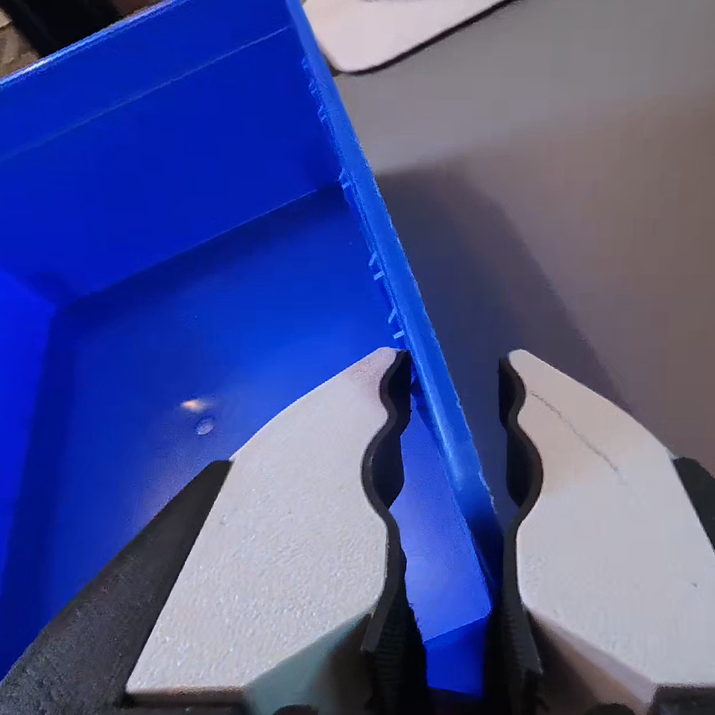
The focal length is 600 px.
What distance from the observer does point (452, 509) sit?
19.2 cm

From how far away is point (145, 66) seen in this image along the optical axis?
298mm

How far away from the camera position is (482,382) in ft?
0.725

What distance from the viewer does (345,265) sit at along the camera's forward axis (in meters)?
0.296

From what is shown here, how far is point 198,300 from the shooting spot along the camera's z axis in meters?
0.324

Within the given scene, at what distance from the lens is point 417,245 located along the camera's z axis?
0.939 feet

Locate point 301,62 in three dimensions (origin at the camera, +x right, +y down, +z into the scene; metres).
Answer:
(-0.021, -0.137, 0.302)

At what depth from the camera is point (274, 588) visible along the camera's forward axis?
0.074 m

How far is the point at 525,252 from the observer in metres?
0.254

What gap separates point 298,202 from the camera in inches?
13.64
